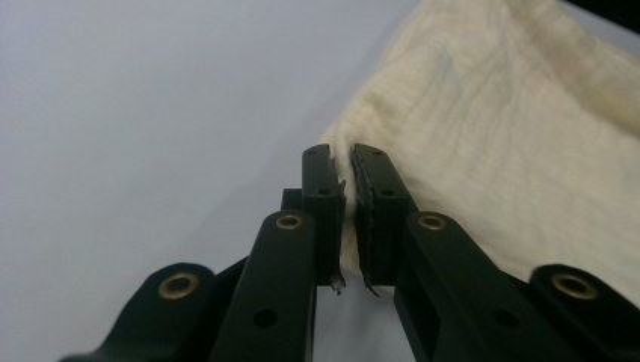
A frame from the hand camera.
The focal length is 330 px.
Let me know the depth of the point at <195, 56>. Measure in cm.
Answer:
15.0 centimetres
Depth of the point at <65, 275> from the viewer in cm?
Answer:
10.6 centimetres
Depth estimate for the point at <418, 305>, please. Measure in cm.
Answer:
7.3 centimetres
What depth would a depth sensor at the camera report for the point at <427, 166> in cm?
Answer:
13.0 centimetres
